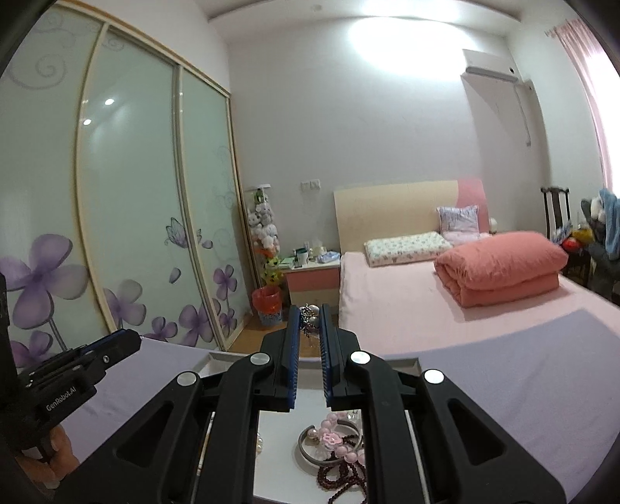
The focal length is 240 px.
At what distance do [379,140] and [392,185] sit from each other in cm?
42.1

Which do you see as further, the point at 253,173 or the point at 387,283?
the point at 253,173

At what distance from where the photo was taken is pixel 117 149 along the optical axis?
32.26 inches

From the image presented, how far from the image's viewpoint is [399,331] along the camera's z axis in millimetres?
873

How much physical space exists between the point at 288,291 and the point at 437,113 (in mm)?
2171

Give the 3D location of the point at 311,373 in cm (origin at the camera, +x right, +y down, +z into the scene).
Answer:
(0.2, 16.9, 30.4)

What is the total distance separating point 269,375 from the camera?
0.07m

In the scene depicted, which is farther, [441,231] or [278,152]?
[278,152]

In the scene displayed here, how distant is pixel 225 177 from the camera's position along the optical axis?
1946mm

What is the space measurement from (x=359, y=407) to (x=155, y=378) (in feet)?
1.35

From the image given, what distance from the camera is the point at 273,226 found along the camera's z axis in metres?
2.07

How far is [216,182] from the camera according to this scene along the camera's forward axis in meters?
1.78

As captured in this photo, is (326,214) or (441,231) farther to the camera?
(326,214)

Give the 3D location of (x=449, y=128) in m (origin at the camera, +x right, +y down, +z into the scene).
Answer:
(1.307, -1.151, 1.748)

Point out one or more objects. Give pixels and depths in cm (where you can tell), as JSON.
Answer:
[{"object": "pink bead bracelet", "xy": [337, 438]}, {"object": "wardrobe", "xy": [116, 193], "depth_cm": 84.6}, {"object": "silver bangle", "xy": [310, 449]}, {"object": "dark red bead string", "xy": [341, 477]}]

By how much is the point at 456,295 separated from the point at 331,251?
1.29 m

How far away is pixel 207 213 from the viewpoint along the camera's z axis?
1635 mm

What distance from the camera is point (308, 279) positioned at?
1.92 meters
